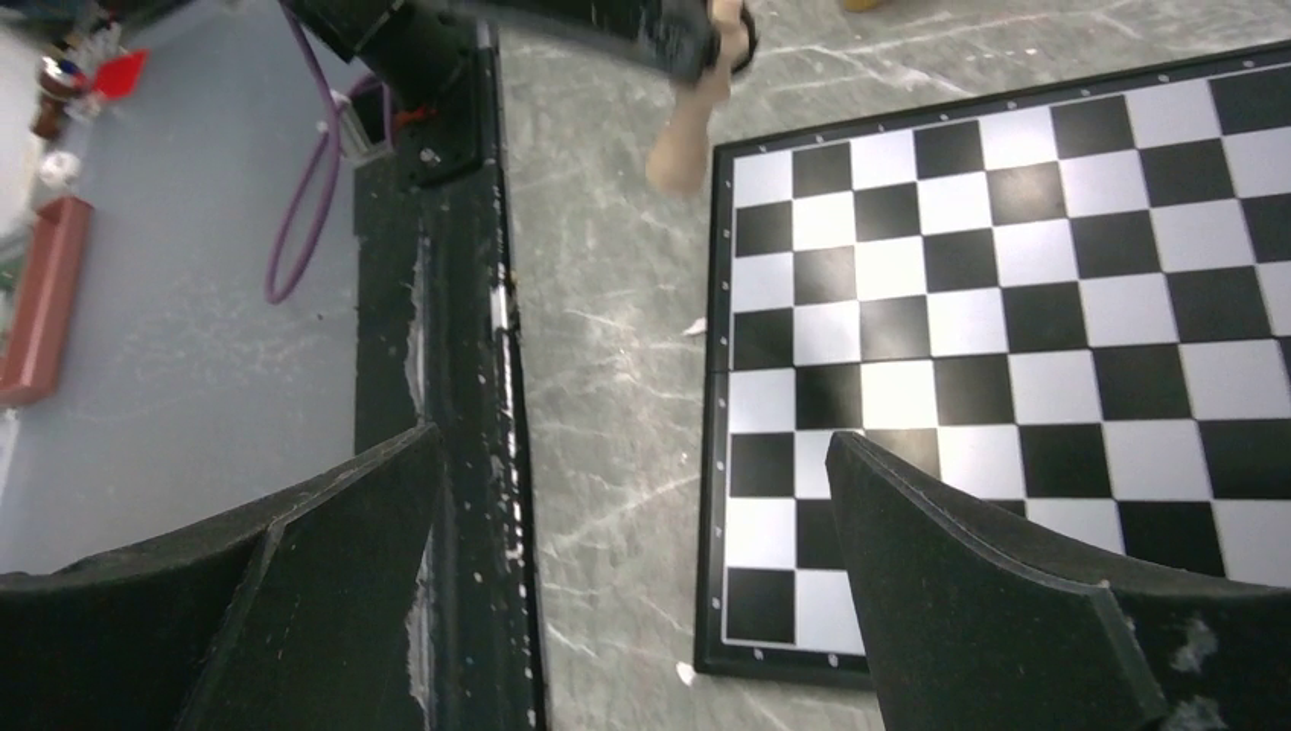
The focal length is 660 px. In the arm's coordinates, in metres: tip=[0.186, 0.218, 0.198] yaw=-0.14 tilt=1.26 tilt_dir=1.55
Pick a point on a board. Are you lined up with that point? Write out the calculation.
Board: pixel (1002, 262)
Where the gripper would land if lowered vertically: (780, 533)
Error right in the picture ≈ 0.112 m
Error up in the picture ≈ 0.117 m
Picture right, in the arm's axes = (cos(yaw), sin(yaw)) = (cos(-0.14), sin(-0.14)) = (0.990, -0.140)
Picture up, in the arm's axes = (-sin(yaw), cos(yaw)) = (0.140, 0.990)
Move = error right × picture right + error up × picture up = 0.112 × (0.990, -0.140) + 0.117 × (0.140, 0.990) = (0.127, 0.100) m
New position = tip + move = (0.186, 0.218) + (0.127, 0.100) = (0.313, 0.318) m
Distance to move = √(0.127² + 0.100²) = 0.162 m
Lined up (within 0.02 m)? 0.162 ≥ 0.02, so no
